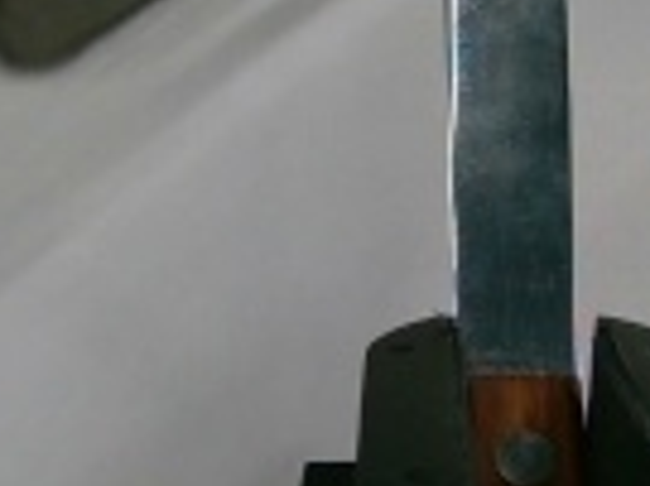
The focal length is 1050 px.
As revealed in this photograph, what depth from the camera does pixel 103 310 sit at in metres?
0.20

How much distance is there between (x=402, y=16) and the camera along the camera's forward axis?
0.25m

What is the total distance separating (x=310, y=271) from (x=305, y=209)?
0.051 ft

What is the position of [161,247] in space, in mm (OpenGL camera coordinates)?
(-31, -1, -205)

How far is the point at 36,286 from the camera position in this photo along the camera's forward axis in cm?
20.1

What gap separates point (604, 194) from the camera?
21.2cm

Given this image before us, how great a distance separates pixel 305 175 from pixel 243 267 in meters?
0.03

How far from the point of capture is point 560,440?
90 millimetres

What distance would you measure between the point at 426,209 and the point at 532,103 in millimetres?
107

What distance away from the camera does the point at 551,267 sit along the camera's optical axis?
3.83 inches

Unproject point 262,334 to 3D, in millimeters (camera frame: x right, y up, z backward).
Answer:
(-11, -17, -192)

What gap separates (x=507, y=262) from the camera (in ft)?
0.32

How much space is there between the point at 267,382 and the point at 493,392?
3.81 inches

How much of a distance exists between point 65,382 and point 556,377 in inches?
4.54

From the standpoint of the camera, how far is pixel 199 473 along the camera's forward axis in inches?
6.87

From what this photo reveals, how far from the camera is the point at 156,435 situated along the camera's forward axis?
0.589ft

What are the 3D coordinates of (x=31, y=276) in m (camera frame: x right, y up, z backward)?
(-0.054, -0.007, -0.202)
